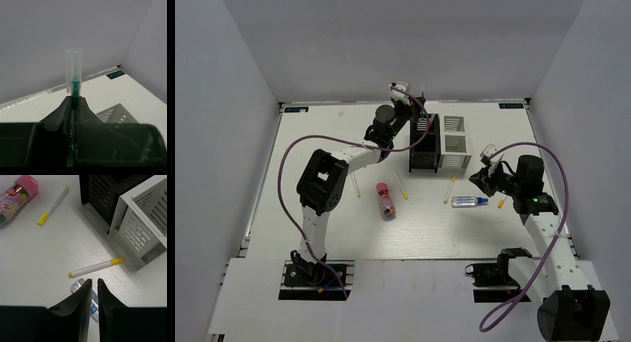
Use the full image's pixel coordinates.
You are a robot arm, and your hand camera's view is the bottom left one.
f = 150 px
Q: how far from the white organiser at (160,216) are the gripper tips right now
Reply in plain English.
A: The distance from the fingertips to the white organiser at (160,216) is 22.2cm.
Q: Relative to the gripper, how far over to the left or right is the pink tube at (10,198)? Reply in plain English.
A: The lateral offset of the pink tube at (10,198) from the gripper fingertips is 19.0cm left.
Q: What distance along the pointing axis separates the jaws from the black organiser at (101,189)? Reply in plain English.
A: To be level with the black organiser at (101,189), the gripper must still advance 19.6cm.
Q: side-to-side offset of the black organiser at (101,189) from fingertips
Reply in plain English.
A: Laterally, the black organiser at (101,189) lies away from the gripper tips by 0.5cm right.
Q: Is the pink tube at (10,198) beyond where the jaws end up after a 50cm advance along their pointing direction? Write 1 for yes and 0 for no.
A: 0
